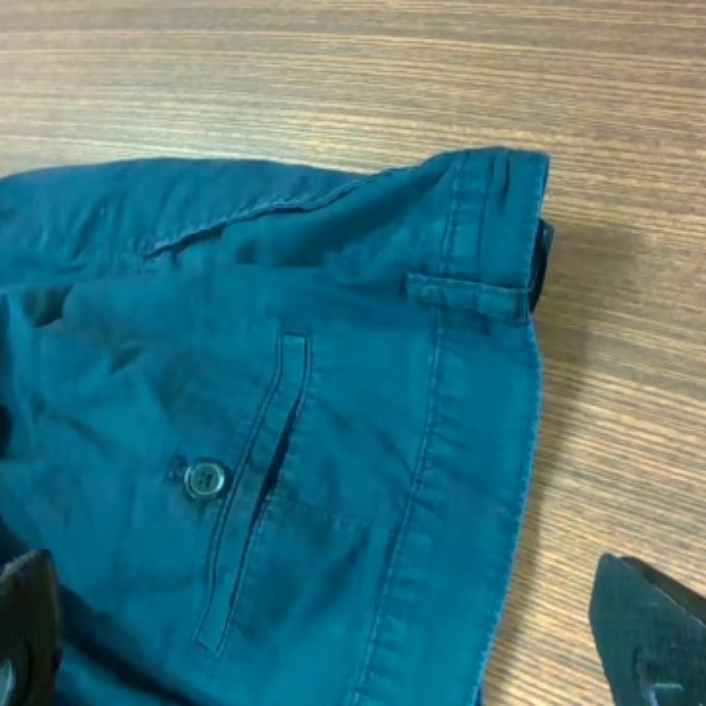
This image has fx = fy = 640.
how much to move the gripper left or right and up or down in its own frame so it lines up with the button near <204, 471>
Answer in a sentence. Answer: The alignment correction needed for the button near <204, 471> in the gripper frame is 2 inches to the left and 3 inches down.
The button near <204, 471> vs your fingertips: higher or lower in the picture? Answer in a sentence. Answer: The button near <204, 471> is higher in the picture.
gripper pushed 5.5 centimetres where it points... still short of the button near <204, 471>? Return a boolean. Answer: True
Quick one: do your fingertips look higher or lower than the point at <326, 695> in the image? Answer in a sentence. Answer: The fingertips are higher in the image.
